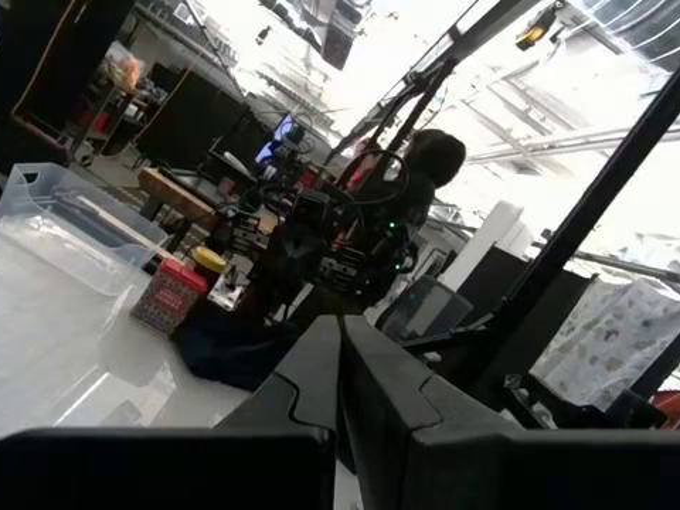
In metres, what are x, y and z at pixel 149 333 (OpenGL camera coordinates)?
(-0.236, -0.097, -0.547)

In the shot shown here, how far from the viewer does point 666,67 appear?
2.15 m

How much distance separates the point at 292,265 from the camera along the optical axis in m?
0.56

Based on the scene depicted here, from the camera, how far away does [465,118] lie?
428.0 cm

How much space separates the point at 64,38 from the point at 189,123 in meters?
1.07

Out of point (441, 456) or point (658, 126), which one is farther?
point (658, 126)

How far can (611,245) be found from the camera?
4.65 meters

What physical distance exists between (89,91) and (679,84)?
4.12 meters

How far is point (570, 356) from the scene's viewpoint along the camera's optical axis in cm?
302.7

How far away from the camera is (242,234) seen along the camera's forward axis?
0.61m

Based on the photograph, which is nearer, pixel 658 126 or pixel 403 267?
pixel 403 267

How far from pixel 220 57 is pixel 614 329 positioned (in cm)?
392.8

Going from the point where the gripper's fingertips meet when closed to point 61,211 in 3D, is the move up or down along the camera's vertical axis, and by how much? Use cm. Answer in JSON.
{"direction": "up", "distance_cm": 8.1}

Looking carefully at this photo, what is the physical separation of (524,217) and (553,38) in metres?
2.22

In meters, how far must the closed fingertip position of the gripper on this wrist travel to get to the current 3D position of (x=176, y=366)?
0.47

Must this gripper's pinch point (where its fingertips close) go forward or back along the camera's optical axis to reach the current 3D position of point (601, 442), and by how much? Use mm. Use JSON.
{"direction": "back", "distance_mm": 73}

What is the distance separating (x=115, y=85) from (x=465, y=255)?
3.61 meters

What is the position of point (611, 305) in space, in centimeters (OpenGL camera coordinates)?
(171.6, -32.2, -305.4)

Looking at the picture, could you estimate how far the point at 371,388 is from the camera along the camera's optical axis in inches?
2.98

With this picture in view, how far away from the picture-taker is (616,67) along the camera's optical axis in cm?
269.2

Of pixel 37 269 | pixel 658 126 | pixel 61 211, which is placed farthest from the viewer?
pixel 658 126

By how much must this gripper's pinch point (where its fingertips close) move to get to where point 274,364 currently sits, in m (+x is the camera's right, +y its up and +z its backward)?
(-0.090, -0.128, -0.504)

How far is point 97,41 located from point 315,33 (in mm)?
1820

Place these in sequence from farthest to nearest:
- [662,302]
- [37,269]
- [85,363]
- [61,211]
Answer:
[662,302] > [61,211] > [37,269] > [85,363]

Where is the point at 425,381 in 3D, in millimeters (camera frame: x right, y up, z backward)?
(13, -20, -73)

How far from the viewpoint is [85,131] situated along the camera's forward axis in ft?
12.09

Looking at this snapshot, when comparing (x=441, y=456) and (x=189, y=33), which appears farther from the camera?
(x=189, y=33)
